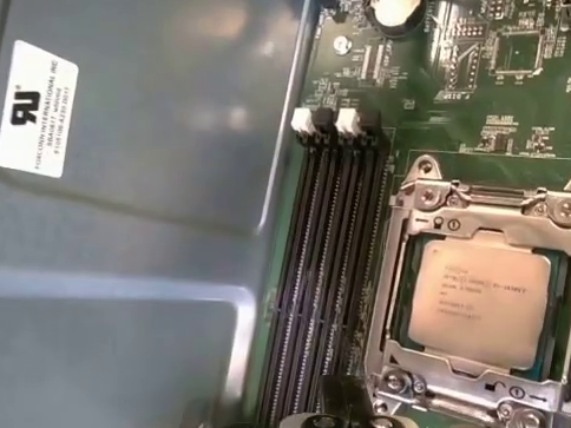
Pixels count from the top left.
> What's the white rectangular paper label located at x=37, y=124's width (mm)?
Something like 16 mm.
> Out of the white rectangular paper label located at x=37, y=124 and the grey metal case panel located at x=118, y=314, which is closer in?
The white rectangular paper label is closer.
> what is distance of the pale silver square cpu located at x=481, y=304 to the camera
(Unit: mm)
I'd estimate 157 mm.
